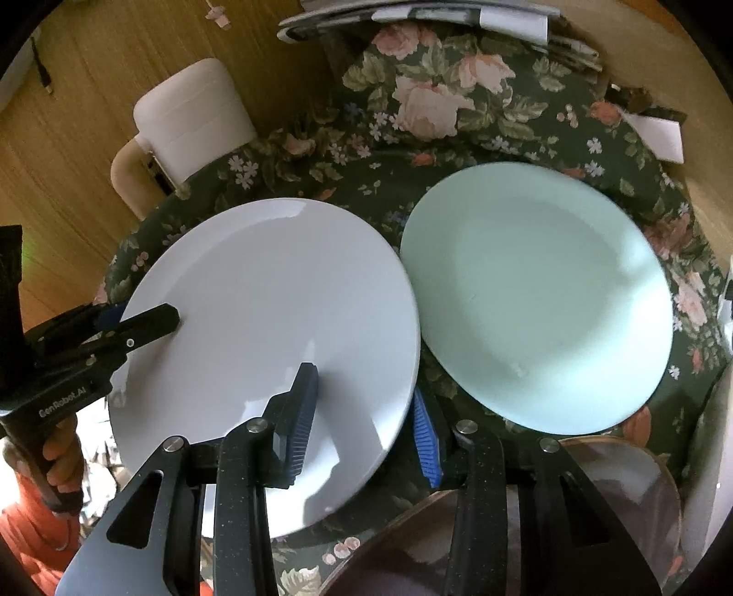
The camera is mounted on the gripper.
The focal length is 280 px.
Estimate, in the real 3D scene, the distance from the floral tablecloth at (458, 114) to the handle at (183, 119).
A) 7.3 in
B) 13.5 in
A
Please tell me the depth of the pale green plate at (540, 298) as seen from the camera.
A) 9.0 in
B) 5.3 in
B
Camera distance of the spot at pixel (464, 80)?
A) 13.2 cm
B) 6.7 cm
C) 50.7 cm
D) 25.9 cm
A
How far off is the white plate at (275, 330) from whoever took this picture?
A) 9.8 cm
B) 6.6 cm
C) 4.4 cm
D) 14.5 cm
D
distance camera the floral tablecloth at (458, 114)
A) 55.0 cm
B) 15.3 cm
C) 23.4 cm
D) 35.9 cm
B
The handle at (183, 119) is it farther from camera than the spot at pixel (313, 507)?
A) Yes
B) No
A
